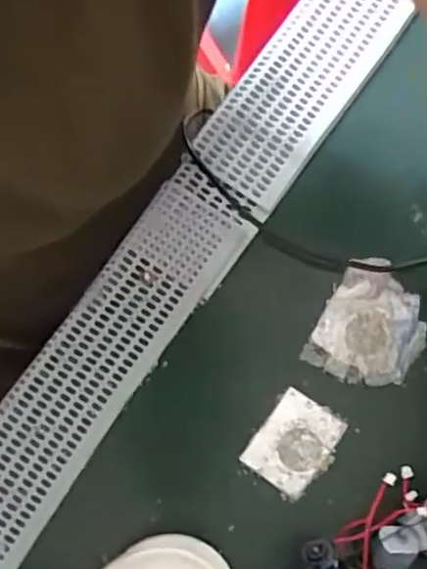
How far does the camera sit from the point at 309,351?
34.2 centimetres

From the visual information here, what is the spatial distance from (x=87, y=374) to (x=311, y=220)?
144 millimetres

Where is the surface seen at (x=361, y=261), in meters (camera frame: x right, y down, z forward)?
(0.080, -0.012, 0.357)

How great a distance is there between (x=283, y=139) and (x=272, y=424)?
0.155 meters

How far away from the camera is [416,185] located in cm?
36.9

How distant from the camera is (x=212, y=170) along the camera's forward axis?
367mm

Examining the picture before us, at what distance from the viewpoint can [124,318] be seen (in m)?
0.347

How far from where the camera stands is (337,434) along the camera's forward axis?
32.8 centimetres

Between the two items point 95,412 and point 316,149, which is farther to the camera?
point 316,149

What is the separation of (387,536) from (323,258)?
0.485 feet

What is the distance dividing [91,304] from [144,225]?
50 millimetres

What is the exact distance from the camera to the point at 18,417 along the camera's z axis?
331 millimetres

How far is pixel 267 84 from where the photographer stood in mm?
382

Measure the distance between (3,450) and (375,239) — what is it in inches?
8.72

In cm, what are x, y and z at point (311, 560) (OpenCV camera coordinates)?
(4.4, 12.4, 28.4)

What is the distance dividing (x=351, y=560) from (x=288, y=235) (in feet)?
0.559

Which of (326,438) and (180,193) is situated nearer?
(326,438)

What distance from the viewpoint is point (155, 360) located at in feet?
1.120

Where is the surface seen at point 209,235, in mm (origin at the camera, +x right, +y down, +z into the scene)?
(-2, -25, 358)

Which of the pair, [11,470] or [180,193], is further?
[180,193]

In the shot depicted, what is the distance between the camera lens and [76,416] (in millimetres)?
332
